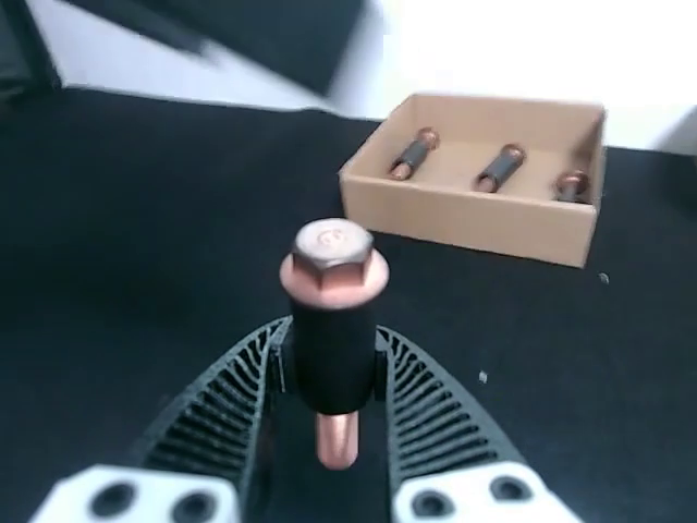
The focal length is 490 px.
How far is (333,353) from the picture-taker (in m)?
0.102

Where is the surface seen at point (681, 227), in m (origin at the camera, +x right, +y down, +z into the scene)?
(0.162, -0.013, 0.238)

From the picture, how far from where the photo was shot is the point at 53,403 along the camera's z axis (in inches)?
7.54

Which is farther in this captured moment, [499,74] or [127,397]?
[499,74]

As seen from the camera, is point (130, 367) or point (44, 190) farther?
point (44, 190)

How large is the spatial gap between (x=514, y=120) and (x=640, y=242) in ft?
0.319

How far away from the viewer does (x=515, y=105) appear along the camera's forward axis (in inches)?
10.97

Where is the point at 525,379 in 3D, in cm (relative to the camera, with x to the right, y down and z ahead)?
(6.6, 4.5, 17.9)

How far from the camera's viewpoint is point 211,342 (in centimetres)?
20.9

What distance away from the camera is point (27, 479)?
0.167 meters

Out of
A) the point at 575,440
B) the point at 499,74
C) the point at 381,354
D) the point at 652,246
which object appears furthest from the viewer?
the point at 499,74

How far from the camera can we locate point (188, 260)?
0.255 meters

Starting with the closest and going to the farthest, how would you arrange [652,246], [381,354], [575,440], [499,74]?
1. [381,354]
2. [575,440]
3. [652,246]
4. [499,74]

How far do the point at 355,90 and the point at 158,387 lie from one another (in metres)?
0.250

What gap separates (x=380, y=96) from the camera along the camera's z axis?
1.160 feet

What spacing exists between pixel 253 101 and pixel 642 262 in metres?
0.301

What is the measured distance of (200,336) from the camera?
0.213 m

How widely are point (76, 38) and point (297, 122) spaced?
21.9 cm

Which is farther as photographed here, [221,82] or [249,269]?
[221,82]

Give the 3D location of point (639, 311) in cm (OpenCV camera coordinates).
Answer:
(11.8, 2.2, 19.8)

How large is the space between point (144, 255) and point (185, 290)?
4.2 centimetres

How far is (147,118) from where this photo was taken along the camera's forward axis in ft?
1.374

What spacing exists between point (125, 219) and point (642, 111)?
0.311 m
